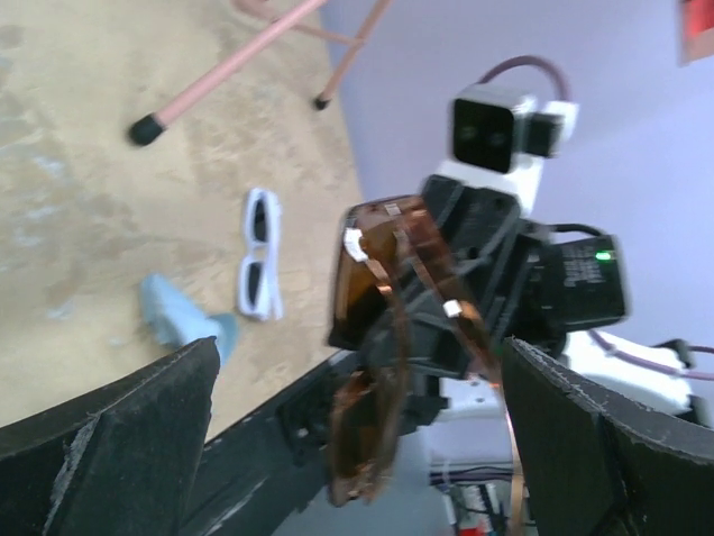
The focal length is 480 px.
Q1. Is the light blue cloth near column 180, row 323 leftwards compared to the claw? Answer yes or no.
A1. yes

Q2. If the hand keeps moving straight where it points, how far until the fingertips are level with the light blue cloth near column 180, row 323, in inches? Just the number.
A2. 5.4

